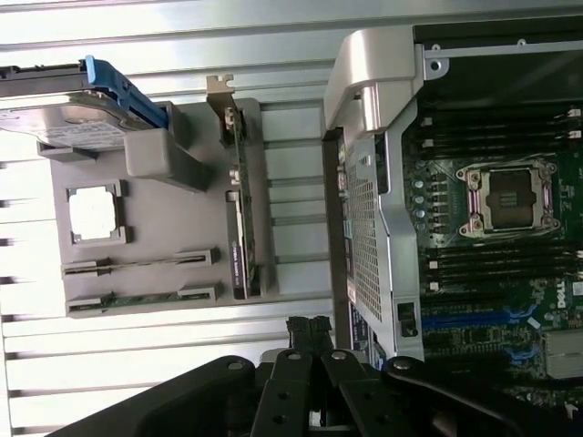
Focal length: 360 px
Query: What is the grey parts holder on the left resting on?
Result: It is resting on a ridged, light-coloured metal surface.
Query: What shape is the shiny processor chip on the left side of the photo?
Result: Square
Query: How far is the motherboard at [493, 273] from where the picture was taken? Use a full sentence.
Result: In camera coordinates, the motherboard at [493, 273] has a depth of 355 millimetres.
Query: Looking at this photo, is the spot at pixel [280, 41] farther from the camera than the spot at pixel [246, 185]?
Result: Yes
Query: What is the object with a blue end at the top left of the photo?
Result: A hard drive
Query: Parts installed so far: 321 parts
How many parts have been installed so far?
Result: So far, 321 parts have been installed.
